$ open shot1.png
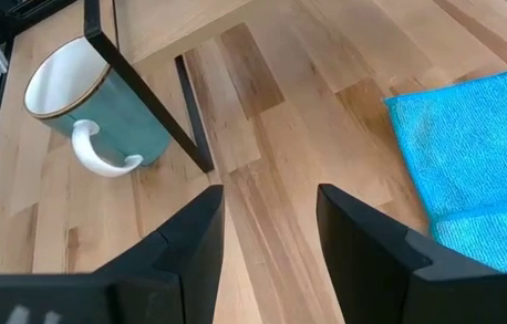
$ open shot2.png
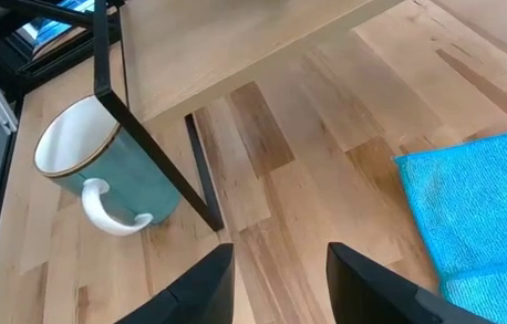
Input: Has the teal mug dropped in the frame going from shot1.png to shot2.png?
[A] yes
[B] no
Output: A
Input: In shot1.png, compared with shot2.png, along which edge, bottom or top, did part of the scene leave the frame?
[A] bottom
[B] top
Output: B
